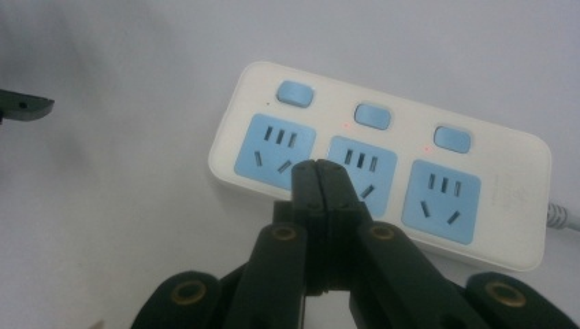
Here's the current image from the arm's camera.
(1) camera to point (378, 50) distance pls
A) 31.3 cm B) 19.9 cm
Solution: B
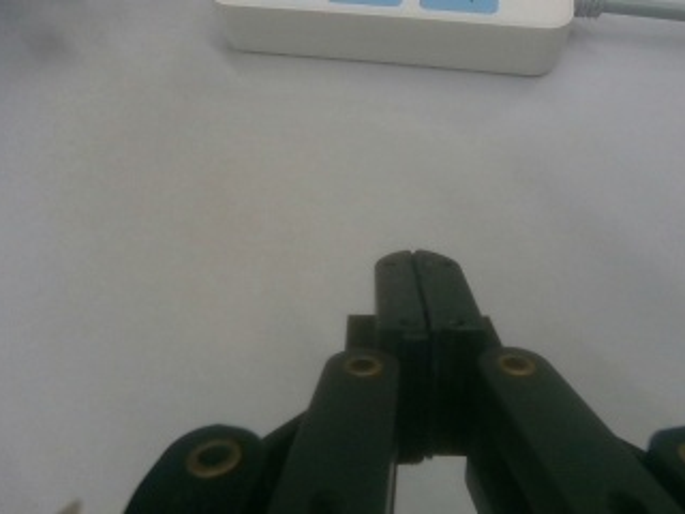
(2) camera to point (632, 348) distance pls
A) 16.5 cm B) 8.9 cm
Solution: A
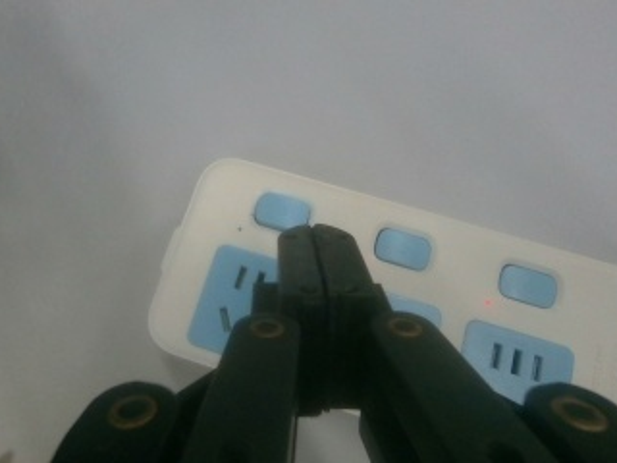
(3) camera to point (114, 269) distance pls
A) 35.2 cm B) 16.4 cm
Solution: B
